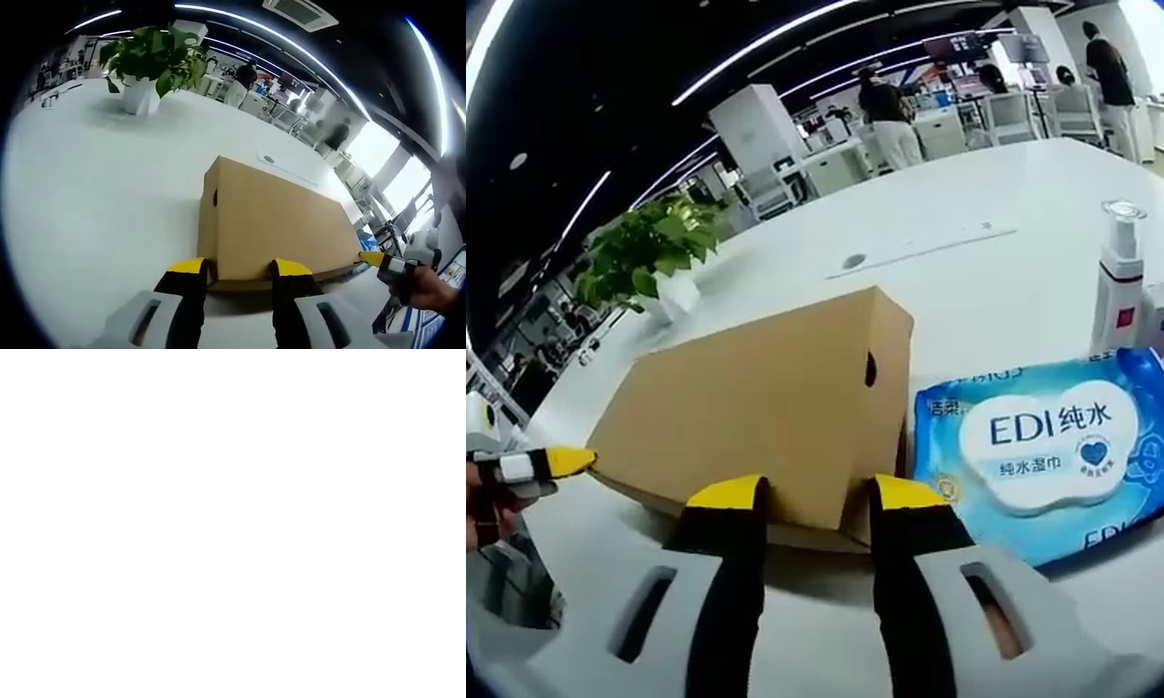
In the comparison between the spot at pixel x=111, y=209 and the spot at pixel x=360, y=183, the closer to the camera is the spot at pixel x=111, y=209.
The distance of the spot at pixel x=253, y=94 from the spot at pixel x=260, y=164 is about 2.7 m.
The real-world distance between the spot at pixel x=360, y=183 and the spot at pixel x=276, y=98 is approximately 3.0 m.
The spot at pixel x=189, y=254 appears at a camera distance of 0.2 m.
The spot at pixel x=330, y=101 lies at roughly 4.1 m from the camera.
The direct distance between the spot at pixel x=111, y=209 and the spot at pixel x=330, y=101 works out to 6.0 m.
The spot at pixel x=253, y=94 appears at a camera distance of 2.6 m.
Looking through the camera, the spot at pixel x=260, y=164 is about 0.4 m away.
